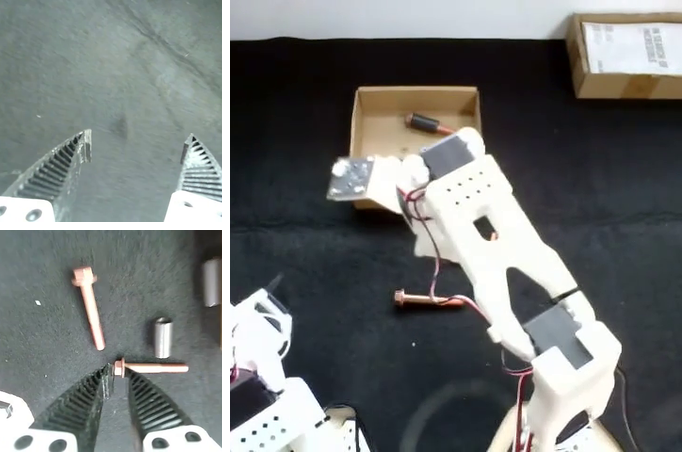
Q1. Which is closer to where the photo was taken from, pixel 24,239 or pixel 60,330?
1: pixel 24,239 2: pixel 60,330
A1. 1

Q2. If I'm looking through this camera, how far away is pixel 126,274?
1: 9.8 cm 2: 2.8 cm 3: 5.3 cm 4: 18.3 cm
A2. 4

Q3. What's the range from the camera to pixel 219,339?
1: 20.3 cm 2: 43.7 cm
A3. 1

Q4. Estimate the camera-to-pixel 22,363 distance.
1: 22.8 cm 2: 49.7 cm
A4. 1

